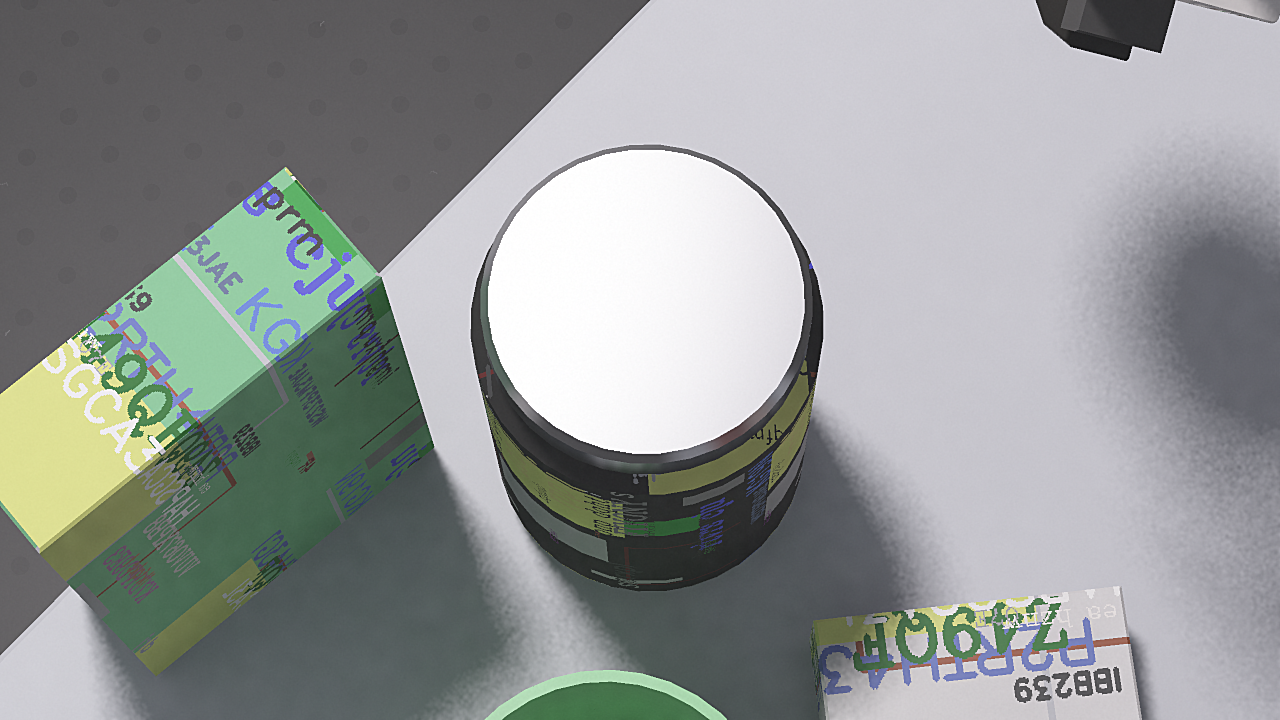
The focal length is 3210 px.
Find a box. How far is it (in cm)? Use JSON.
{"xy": [212, 423], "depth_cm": 73.9}
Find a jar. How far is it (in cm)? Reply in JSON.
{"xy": [648, 364], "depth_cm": 75.8}
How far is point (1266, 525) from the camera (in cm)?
89.6
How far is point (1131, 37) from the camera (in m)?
0.66
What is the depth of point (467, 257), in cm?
91.9
